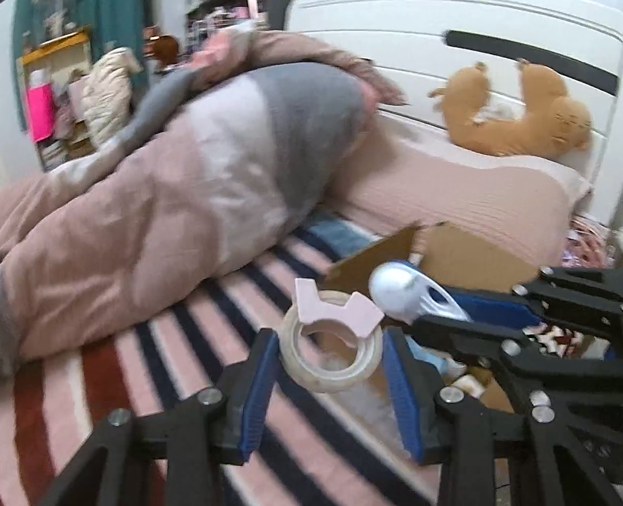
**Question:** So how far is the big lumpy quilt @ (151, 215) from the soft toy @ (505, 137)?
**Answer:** 0.784 metres

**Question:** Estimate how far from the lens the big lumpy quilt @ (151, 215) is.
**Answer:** 0.423 metres

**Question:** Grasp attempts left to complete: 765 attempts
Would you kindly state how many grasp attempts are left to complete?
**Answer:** There are 765 grasp attempts left to complete.

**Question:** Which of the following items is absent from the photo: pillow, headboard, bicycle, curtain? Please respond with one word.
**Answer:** Bicycle

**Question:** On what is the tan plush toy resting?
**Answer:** On a pink pillow

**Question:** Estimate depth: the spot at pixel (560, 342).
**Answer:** 0.363 metres

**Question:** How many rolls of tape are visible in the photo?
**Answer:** One roll

